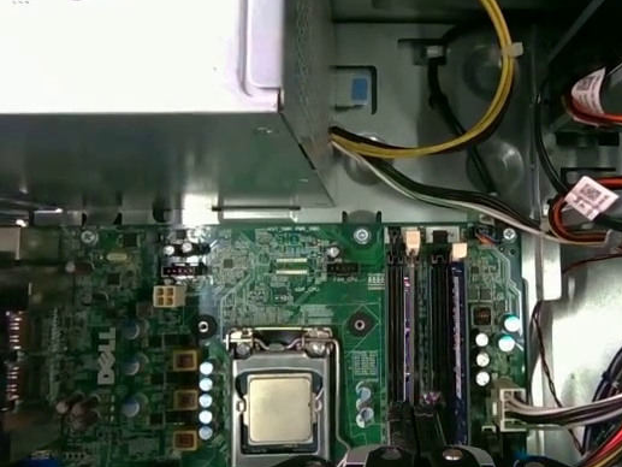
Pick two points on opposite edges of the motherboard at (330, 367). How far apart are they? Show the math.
True span ≈ 22.7 cm
Edges: (52, 372), (525, 365)
Span in pixels = √((525 − 52)² + (372 − 365)²) = 473 px
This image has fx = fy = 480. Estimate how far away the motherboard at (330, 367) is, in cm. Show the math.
Depth = focal length × true span ÷ span in pixels = 480 × 22.7 ÷ 473 = 23.0 cm
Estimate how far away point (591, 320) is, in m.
0.252
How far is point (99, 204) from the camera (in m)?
0.224
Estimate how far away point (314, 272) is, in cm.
23.4
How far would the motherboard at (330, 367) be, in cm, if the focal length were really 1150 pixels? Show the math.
Depth = focal length × true span ÷ span in pixels = 1150 × 22.7 ÷ 473 = 55.2 cm
